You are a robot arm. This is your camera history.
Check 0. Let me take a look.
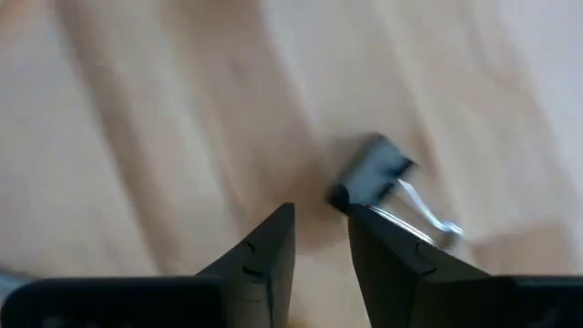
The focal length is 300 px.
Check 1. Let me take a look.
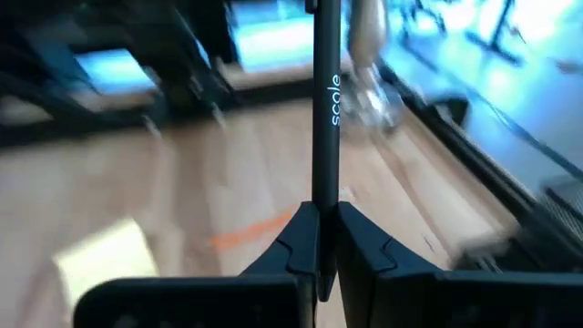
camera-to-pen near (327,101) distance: 96 mm
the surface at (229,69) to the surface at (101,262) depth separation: 310 mm
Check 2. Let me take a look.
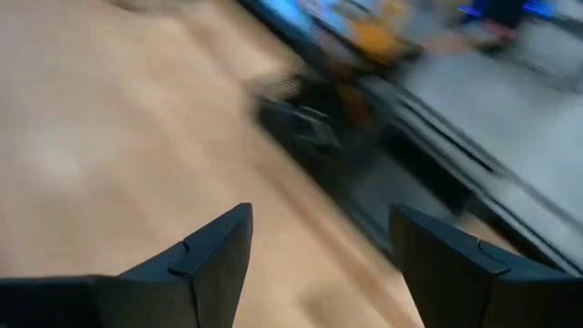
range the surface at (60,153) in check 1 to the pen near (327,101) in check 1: 509 mm
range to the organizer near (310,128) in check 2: 296 mm
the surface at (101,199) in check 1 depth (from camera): 371 mm
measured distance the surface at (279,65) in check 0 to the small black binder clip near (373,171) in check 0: 58 mm
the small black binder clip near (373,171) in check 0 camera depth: 114 mm
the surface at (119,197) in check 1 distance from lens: 372 mm
